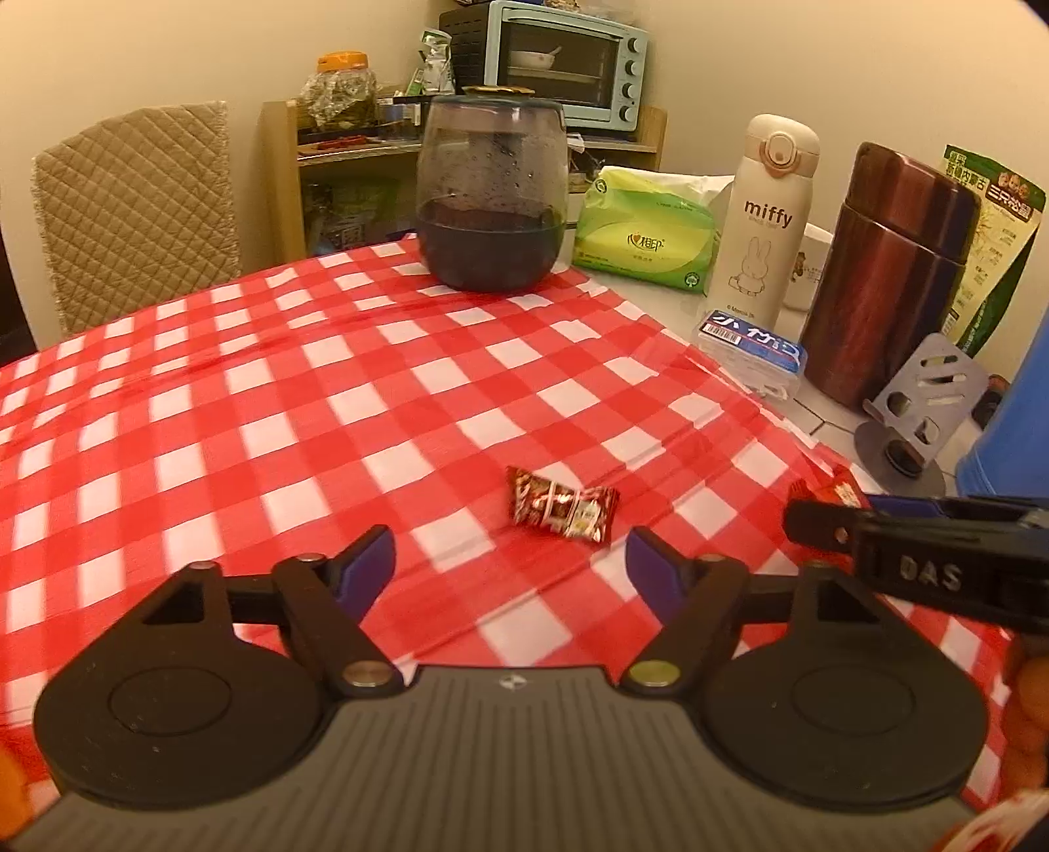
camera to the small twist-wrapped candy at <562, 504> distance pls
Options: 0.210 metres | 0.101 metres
0.210 metres

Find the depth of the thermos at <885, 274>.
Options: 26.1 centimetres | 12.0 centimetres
26.1 centimetres

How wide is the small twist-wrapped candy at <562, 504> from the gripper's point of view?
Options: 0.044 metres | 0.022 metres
0.022 metres

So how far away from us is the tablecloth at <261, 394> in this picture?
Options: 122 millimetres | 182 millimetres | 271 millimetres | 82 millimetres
271 millimetres

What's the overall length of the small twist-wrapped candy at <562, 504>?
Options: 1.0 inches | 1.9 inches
1.9 inches

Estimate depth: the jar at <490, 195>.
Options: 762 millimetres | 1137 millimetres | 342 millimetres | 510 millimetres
342 millimetres

